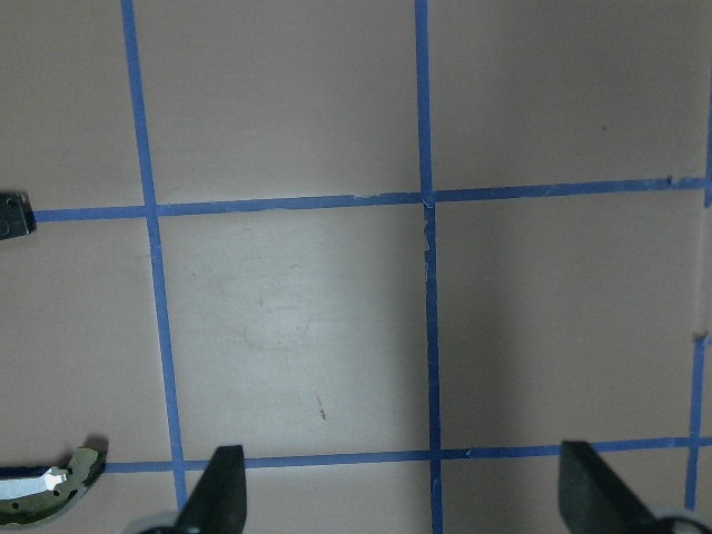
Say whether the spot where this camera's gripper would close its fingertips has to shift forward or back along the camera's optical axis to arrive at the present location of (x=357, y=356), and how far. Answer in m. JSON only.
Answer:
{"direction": "forward", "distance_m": 0.310}

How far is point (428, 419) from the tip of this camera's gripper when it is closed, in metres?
0.335

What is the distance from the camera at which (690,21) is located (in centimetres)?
42.0

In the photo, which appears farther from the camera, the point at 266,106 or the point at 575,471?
the point at 266,106

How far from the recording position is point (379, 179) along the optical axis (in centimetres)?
44.4

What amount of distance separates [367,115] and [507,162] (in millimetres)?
126

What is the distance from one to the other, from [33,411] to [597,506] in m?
0.513

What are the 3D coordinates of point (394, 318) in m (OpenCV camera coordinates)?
(0.032, 0.045, 0.464)

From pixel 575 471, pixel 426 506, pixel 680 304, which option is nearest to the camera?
pixel 575 471

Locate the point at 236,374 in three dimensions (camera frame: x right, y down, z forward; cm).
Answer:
(-11.2, 9.7, 47.4)

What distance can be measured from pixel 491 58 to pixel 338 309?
249 millimetres

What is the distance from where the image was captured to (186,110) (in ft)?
1.426

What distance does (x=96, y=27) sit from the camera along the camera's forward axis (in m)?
0.423

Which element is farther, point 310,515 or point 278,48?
point 310,515

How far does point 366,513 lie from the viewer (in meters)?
0.497

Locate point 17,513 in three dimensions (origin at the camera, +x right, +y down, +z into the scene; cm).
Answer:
(-31.5, 22.6, 47.2)

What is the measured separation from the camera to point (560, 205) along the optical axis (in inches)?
17.56

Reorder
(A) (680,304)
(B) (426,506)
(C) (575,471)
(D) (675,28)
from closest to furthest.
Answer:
(C) (575,471)
(D) (675,28)
(A) (680,304)
(B) (426,506)

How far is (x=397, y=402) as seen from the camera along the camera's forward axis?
478 millimetres

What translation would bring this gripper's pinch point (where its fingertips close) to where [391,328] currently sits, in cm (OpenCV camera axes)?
(1.7, -0.3, 30.5)

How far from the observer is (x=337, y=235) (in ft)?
1.482

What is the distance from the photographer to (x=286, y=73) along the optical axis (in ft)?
1.409

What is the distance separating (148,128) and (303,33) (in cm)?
15.2

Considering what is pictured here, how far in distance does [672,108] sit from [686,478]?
0.343 metres

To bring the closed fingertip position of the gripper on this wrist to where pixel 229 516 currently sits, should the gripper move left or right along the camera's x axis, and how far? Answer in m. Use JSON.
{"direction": "left", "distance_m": 0.045}

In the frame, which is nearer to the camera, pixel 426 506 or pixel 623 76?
pixel 623 76

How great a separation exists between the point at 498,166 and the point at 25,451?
0.510 metres
